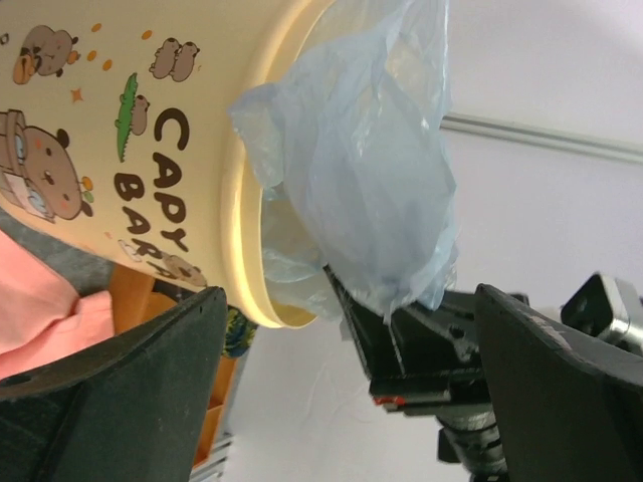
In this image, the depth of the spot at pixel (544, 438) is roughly 9.0 cm.
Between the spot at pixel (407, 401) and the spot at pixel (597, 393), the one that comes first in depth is the spot at pixel (597, 393).
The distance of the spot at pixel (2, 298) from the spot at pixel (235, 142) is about 27.4 cm.
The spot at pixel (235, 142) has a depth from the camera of 21.1 cm.
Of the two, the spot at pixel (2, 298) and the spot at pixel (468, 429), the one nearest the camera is the spot at pixel (468, 429).
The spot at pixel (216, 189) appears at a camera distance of 22.0 cm.
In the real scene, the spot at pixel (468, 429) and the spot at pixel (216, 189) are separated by 21.4 cm, point to point.
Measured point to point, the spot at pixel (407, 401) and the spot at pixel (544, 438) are 17.9 cm apart.
